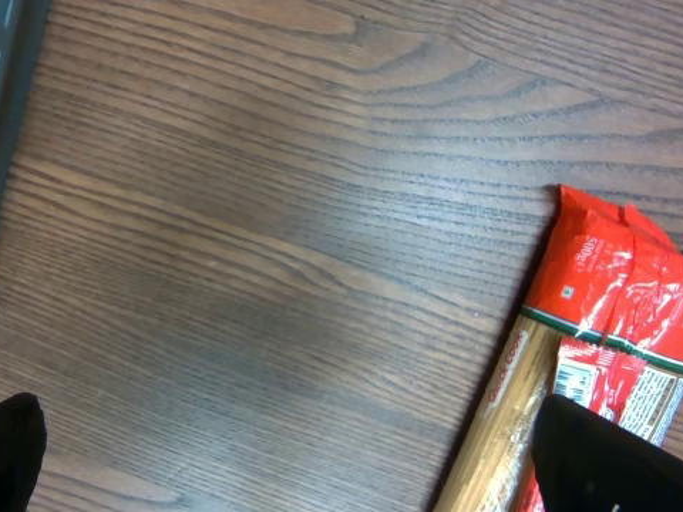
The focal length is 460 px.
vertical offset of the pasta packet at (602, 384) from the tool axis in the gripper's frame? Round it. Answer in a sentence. For the arm to point straight at the pasta packet at (602, 384), its up/down shift in the end effector's frame is 7 cm down.
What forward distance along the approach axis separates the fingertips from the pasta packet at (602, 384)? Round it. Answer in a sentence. The axial distance from the jaws to the pasta packet at (602, 384) is 9 cm.
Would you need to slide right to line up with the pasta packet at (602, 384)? Yes
